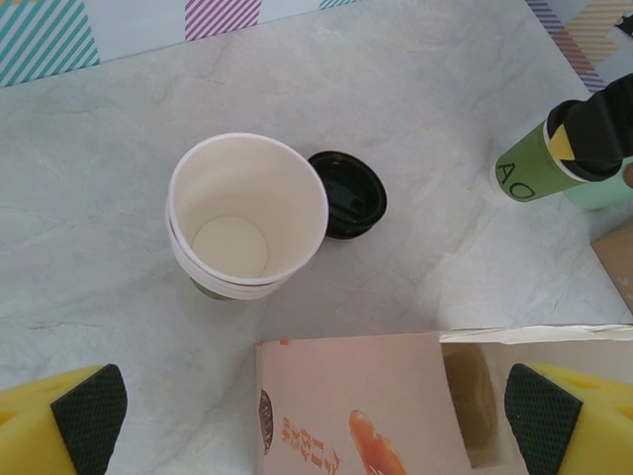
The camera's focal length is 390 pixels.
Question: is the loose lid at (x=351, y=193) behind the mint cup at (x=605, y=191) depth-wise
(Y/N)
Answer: N

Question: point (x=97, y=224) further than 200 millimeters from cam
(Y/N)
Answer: Y

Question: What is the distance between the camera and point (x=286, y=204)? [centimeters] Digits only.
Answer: 26.6

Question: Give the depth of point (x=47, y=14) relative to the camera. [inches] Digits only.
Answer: 12.0

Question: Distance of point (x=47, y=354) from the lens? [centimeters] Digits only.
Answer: 29.5

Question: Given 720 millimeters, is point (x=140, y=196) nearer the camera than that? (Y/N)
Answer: Y

